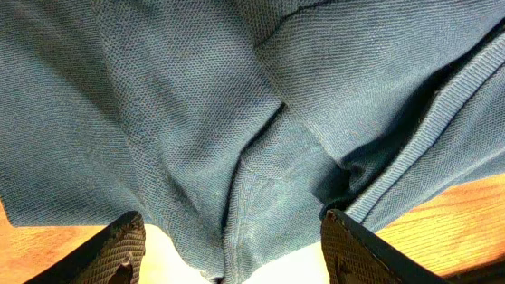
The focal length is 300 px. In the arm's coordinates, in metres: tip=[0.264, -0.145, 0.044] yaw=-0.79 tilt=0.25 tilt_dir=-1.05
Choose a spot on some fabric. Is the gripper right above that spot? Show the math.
Fabric: pixel (226, 94)
Where the gripper would land: (207, 146)
Offset right in the image ≈ 0.010 m
Offset up in the image ≈ 0.024 m
Image right, in the arm's axes = (cos(yaw), sin(yaw)) = (cos(-0.79), sin(-0.79)) = (0.704, -0.710)
Image up, in the arm's axes = (-sin(yaw), cos(yaw)) = (0.710, 0.704)
Move = offset right × image right + offset up × image up = 0.010 × (0.704, -0.710) + 0.024 × (0.710, 0.704) = (0.024, 0.010) m
Goal = tip + move = (0.264, -0.145) + (0.024, 0.010) = (0.288, -0.135) m
Distance to move = √(0.024² + 0.010²) = 0.026 m
Lined up (within 0.02 m)? 0.026 ≥ 0.02, so no
